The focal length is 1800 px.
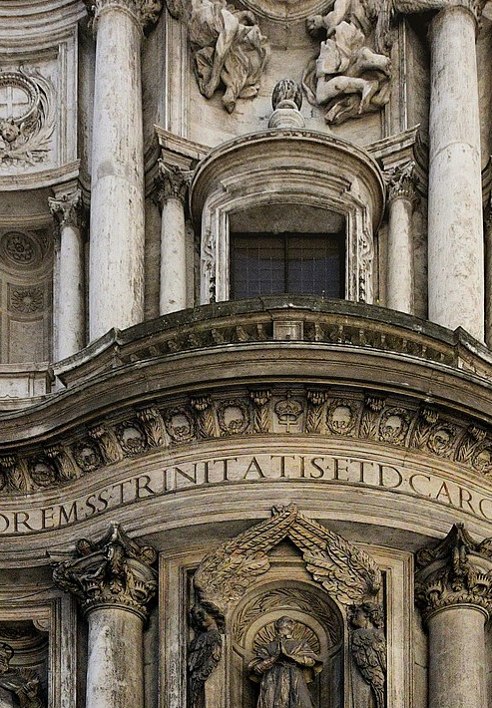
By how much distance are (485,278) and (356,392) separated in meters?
5.21

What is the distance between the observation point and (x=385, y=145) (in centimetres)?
2831

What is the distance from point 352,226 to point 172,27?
4.43 m

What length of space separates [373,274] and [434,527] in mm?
5244

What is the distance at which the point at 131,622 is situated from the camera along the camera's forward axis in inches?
947

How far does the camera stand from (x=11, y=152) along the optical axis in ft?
95.3

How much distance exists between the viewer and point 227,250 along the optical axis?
91.8 feet

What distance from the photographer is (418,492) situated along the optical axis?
24.2 m

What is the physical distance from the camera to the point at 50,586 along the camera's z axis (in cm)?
2560

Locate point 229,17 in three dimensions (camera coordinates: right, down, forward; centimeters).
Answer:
(-27, -531, 2835)

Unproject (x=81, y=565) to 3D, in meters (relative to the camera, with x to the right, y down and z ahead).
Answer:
(-2.22, 2.86, 24.32)

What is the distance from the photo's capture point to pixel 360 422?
23.9 meters

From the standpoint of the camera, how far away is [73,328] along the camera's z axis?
2750 centimetres

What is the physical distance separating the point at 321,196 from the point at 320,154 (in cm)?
69

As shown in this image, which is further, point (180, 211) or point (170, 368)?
point (180, 211)

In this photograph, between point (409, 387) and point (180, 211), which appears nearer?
point (409, 387)

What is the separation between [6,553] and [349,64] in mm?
9429

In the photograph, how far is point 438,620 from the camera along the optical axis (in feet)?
79.1

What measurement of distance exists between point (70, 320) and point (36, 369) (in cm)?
100

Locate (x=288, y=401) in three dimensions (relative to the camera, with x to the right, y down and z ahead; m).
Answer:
(0.57, 0.62, 23.70)
